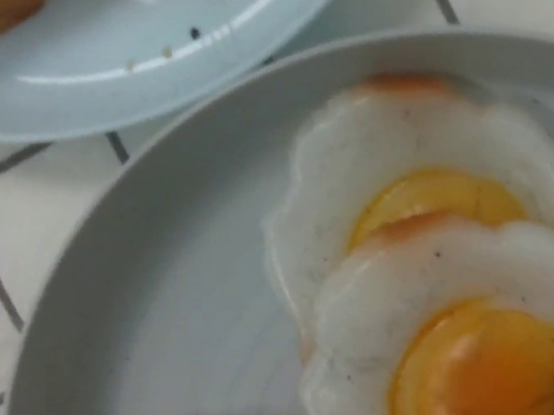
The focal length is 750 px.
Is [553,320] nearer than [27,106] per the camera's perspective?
Yes

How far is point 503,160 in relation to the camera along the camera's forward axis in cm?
15.6

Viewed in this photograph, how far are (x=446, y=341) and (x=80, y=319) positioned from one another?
8.2cm

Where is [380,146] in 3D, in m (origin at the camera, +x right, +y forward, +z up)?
(0.022, 0.159, 0.013)

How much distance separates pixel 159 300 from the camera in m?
0.177

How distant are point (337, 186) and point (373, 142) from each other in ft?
0.040

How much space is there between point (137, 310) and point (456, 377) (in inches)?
3.01

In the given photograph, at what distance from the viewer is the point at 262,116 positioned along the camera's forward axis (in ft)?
0.537

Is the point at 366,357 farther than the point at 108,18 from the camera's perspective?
No

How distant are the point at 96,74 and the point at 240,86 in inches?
1.68

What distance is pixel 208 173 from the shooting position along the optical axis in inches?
6.69

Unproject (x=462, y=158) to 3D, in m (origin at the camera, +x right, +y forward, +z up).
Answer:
(0.040, 0.157, 0.011)

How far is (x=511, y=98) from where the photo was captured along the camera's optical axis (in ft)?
0.514

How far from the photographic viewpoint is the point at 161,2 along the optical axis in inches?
7.08

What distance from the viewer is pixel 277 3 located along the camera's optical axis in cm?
17.2

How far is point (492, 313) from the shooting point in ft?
0.472

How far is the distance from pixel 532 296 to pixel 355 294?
0.118 ft

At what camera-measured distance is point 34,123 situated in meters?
0.172

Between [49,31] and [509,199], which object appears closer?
[509,199]

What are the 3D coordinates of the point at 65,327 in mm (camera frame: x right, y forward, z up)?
(-46, 171, -27)

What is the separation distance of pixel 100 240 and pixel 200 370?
3.8 centimetres
